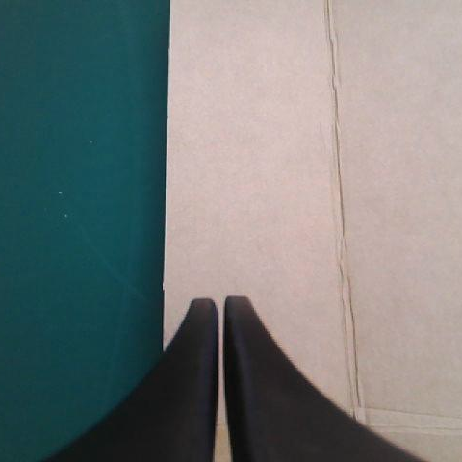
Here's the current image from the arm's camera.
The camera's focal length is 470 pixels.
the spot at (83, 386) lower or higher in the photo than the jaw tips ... lower
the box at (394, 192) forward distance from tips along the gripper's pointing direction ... 0.178 meters
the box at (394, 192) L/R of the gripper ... right
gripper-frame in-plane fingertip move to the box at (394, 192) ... right 0.110 meters, down 0.024 meters
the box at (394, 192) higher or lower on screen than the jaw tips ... higher
